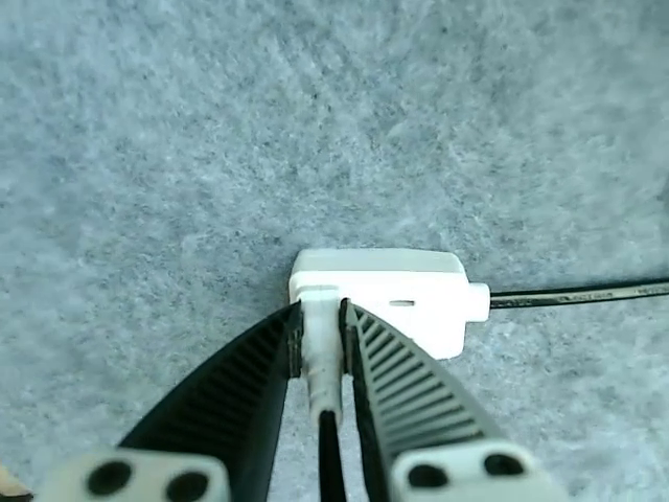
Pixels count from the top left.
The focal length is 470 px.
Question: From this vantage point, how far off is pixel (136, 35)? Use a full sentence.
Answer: The estimated depth of pixel (136, 35) from the camera is 11.0cm.

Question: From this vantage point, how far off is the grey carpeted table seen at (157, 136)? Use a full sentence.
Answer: The estimated depth of the grey carpeted table seen at (157, 136) from the camera is 12.2cm.

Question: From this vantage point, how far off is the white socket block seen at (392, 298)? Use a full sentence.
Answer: The estimated depth of the white socket block seen at (392, 298) from the camera is 12.7cm.

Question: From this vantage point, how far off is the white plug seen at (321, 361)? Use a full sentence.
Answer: The estimated depth of the white plug seen at (321, 361) from the camera is 12.3cm.

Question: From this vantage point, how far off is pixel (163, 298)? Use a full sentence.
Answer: The estimated depth of pixel (163, 298) from the camera is 14.9cm.

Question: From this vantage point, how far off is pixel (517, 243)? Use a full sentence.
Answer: The estimated depth of pixel (517, 243) from the camera is 12.9cm.

